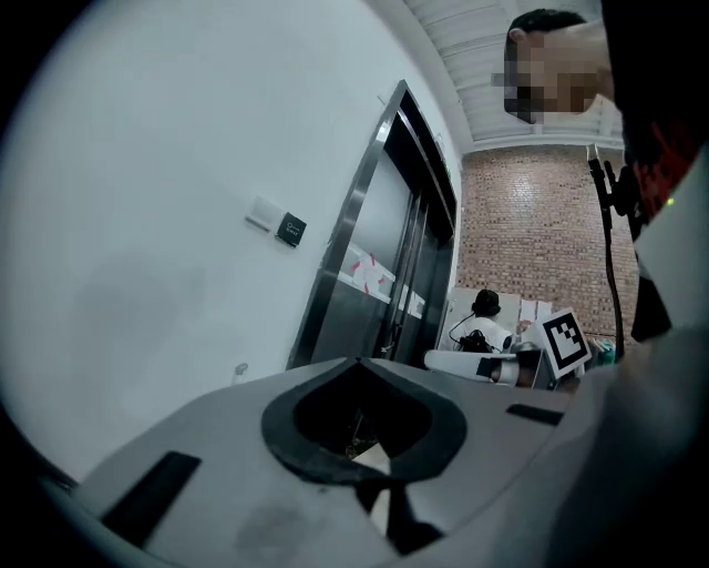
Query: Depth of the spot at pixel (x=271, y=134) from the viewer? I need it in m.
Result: Depth: 0.402 metres.
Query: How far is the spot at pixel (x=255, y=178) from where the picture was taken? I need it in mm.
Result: 405 millimetres from the camera.
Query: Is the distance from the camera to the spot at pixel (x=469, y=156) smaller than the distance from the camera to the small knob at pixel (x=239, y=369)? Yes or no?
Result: no
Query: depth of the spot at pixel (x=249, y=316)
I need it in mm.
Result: 446 millimetres from the camera.
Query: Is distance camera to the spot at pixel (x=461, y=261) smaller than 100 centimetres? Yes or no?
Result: no
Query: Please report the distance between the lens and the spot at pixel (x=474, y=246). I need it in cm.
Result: It's about 205.9 centimetres away.
